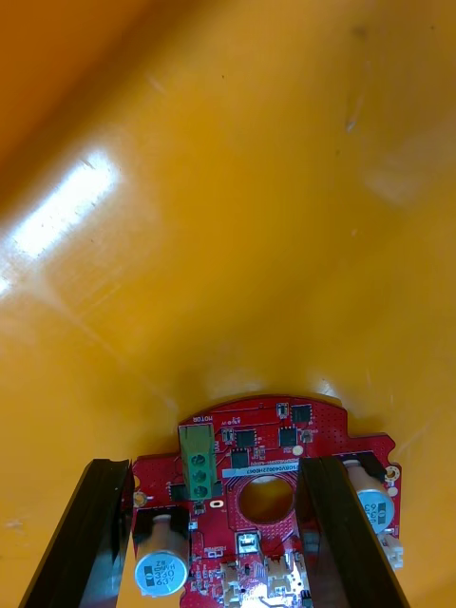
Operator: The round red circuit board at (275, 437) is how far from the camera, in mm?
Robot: 118 mm
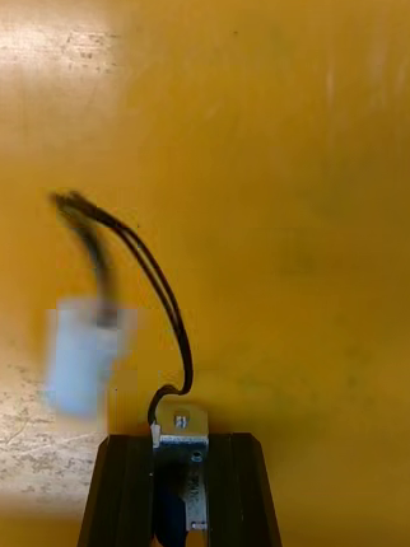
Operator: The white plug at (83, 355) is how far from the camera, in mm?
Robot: 99 mm
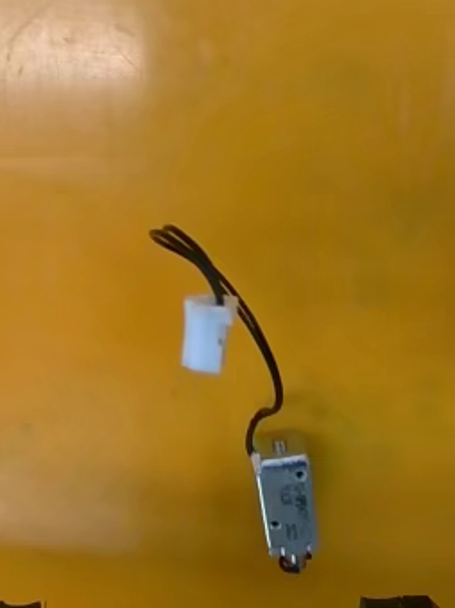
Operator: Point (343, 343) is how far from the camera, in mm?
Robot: 136 mm
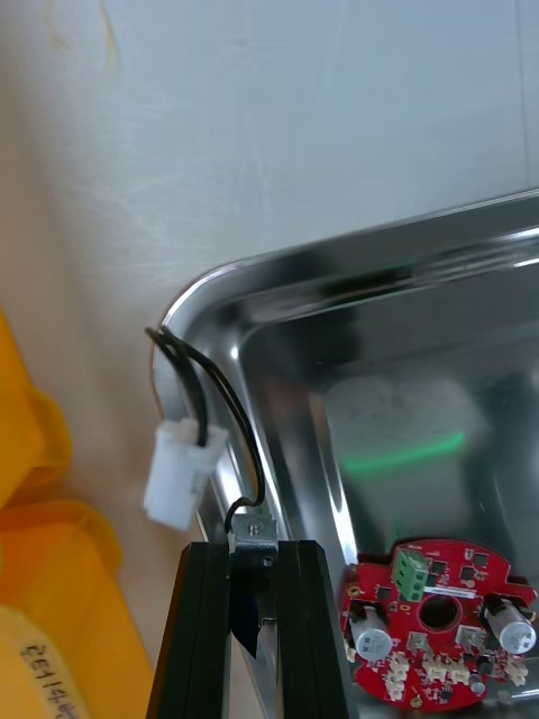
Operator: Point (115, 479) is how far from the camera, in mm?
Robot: 204 mm
